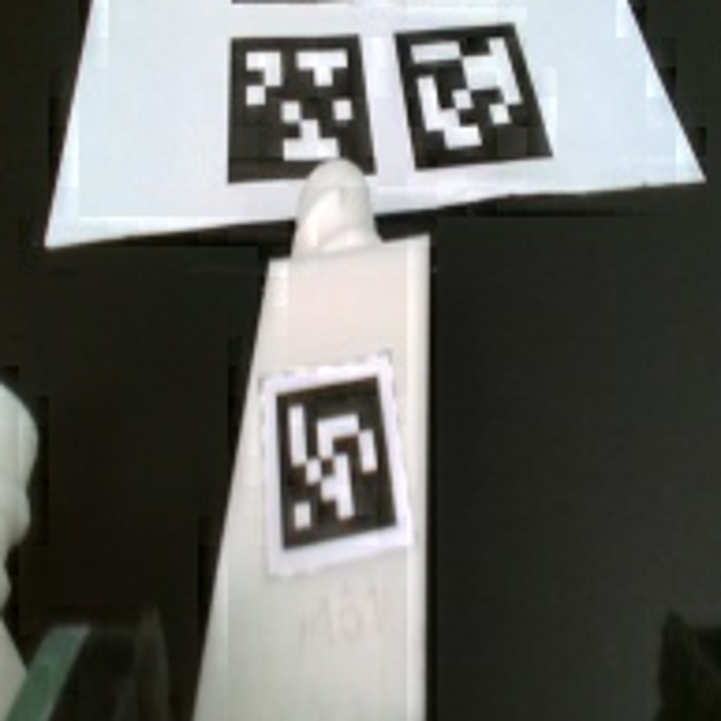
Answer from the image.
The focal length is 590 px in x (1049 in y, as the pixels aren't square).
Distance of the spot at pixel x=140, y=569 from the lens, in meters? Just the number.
0.138
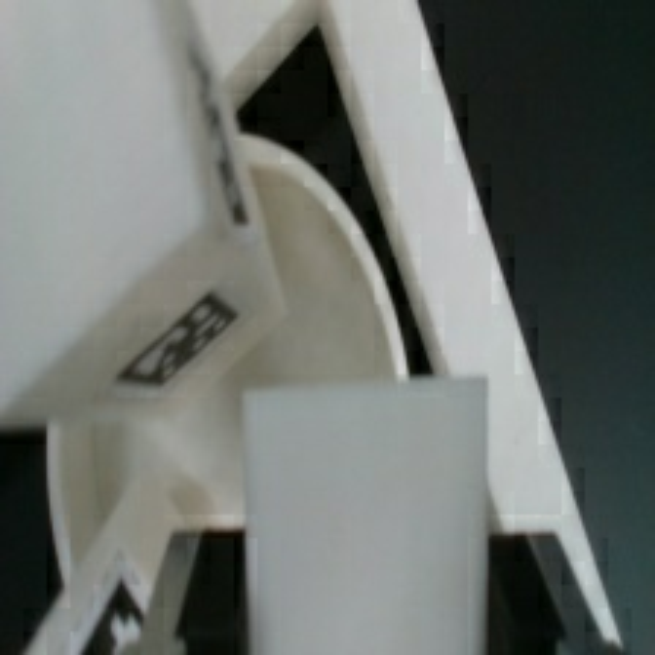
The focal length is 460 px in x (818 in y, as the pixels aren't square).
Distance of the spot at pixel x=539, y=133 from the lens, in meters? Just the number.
0.159
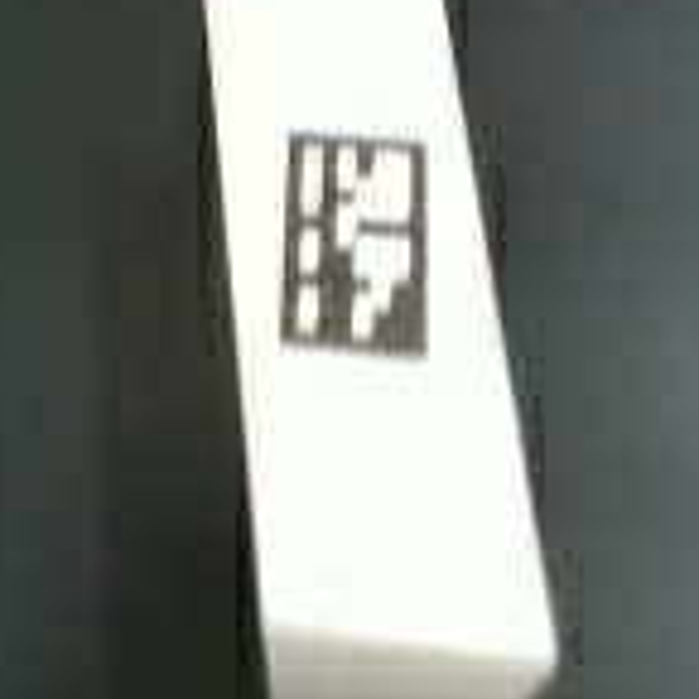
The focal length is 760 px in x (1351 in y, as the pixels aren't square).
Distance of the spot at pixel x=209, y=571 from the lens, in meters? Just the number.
0.127
